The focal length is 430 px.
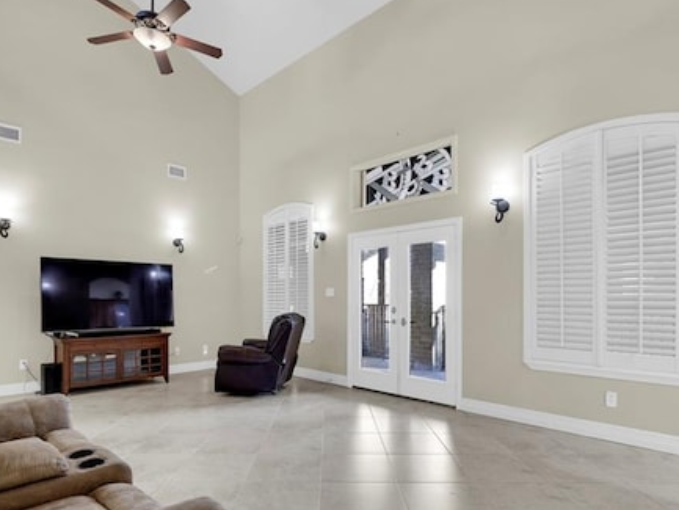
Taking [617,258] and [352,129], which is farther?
[352,129]

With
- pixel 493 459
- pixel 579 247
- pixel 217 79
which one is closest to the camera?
pixel 493 459

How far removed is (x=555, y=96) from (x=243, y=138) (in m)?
5.37

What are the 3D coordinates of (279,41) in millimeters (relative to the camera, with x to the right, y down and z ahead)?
(-922, -3247, 6831)

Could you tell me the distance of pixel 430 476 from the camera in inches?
116

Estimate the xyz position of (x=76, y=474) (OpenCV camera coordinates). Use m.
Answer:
(-1.10, 0.92, 1.72)

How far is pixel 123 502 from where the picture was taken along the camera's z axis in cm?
157

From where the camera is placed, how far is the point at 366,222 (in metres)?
5.87

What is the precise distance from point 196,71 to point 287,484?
274 inches

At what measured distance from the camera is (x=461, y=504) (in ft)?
8.32

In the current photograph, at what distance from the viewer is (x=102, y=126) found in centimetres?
644

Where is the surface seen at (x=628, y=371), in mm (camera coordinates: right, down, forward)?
(2477, 1008, 3648)

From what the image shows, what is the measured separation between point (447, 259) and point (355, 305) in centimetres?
153

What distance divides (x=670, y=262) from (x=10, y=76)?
764 centimetres

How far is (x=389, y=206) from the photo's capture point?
561 centimetres

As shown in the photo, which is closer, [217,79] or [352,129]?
[352,129]

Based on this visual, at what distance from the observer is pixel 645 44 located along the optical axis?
3.78 meters

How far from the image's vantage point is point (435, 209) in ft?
16.8

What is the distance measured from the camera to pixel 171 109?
719cm

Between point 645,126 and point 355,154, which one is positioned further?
point 355,154

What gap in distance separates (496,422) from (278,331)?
2.77 m

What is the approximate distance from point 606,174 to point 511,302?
4.68 ft

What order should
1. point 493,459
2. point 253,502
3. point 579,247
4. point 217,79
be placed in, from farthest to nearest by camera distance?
point 217,79
point 579,247
point 493,459
point 253,502
